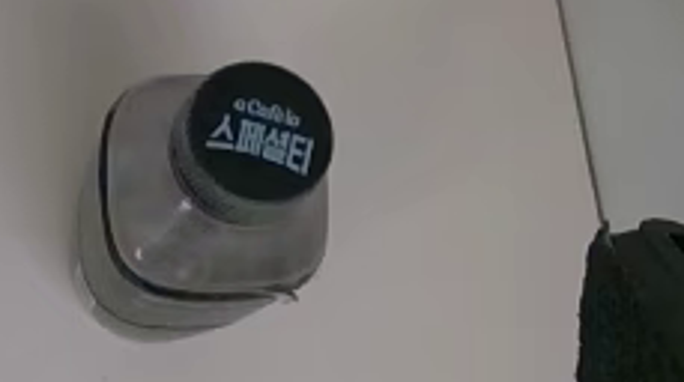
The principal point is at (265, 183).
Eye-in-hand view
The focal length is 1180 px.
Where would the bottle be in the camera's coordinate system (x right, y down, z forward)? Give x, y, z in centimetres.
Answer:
-1.5, 0.4, 29.8
